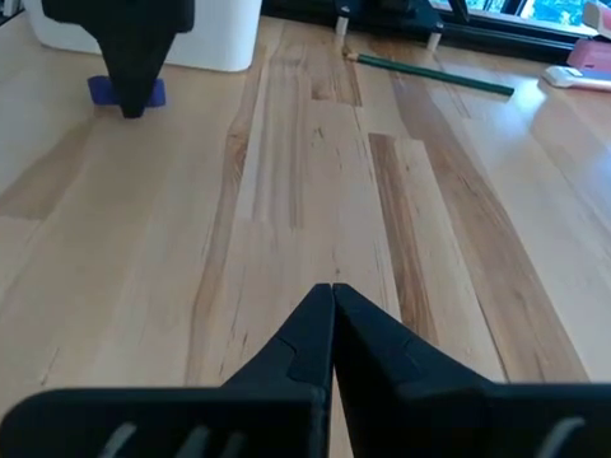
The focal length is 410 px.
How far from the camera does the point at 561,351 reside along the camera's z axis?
0.204 meters

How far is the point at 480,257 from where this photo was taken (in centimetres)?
24.2

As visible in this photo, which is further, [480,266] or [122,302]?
[480,266]

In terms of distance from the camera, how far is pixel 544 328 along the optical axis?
0.696ft

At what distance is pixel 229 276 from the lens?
202 mm

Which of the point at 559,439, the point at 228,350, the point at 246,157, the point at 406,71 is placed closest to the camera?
the point at 559,439

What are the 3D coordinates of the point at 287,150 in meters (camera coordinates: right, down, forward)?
(-0.013, -0.054, 0.287)

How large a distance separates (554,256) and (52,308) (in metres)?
0.273

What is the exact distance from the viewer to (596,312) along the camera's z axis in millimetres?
226

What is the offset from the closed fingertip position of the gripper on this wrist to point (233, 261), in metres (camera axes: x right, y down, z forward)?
(-0.045, -0.002, 0.101)

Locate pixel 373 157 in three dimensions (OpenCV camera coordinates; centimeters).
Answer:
(4.9, -5.2, 29.9)

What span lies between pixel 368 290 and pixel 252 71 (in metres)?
0.242

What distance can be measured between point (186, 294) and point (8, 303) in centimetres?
7.4

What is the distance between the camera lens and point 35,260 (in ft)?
0.623

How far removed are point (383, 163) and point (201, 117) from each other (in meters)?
0.136

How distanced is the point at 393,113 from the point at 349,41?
0.496ft

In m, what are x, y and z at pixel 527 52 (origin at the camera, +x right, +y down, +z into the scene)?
(0.265, -0.211, 0.495)

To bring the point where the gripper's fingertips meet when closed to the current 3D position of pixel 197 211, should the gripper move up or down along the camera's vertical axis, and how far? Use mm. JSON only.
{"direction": "up", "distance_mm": 28}

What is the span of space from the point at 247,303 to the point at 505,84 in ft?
1.275

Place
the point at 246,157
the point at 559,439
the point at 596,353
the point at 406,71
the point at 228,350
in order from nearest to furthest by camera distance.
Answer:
the point at 559,439, the point at 228,350, the point at 596,353, the point at 246,157, the point at 406,71

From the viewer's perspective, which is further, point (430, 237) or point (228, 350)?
point (430, 237)

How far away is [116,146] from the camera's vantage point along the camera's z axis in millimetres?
259

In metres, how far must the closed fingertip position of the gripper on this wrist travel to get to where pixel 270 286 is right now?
0.097

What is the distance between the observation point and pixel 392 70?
415 mm

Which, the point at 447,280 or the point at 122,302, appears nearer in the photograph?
the point at 122,302

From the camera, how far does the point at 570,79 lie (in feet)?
1.460

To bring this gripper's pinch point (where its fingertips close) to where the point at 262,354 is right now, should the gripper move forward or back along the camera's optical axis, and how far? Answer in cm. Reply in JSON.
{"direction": "back", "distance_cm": 4.2}
